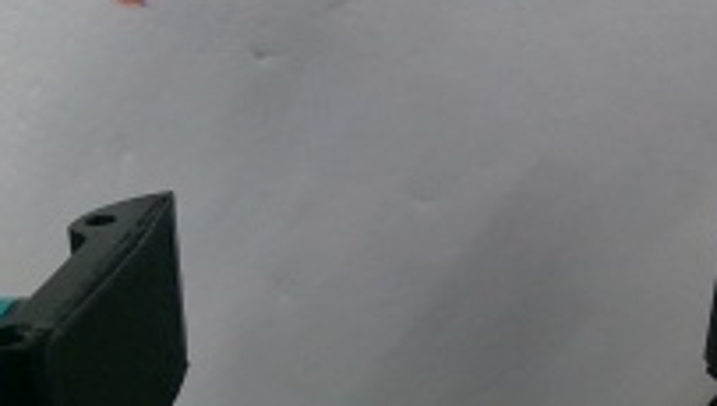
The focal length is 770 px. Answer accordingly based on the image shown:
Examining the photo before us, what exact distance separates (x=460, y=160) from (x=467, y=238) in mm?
16

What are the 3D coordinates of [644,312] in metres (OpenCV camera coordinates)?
(0.058, 0.022, 0.154)

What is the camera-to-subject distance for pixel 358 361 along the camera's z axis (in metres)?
0.167

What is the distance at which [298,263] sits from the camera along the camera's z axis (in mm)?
164

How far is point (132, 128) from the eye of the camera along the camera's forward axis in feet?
0.534

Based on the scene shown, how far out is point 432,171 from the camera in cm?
15.5

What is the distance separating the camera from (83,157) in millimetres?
166

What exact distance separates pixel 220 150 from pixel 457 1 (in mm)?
57

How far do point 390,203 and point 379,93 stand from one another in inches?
0.88

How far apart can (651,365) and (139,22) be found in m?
0.126

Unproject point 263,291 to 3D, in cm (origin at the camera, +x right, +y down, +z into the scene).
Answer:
(-2.1, 1.9, 16.6)

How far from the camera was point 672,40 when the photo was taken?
14.1 centimetres

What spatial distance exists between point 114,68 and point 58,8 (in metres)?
0.017

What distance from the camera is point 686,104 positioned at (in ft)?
0.471

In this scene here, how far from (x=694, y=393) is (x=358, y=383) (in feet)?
0.230

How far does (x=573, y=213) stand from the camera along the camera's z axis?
152 millimetres

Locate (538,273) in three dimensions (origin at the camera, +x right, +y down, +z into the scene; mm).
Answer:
(37, 14, 156)

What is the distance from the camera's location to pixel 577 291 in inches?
6.11
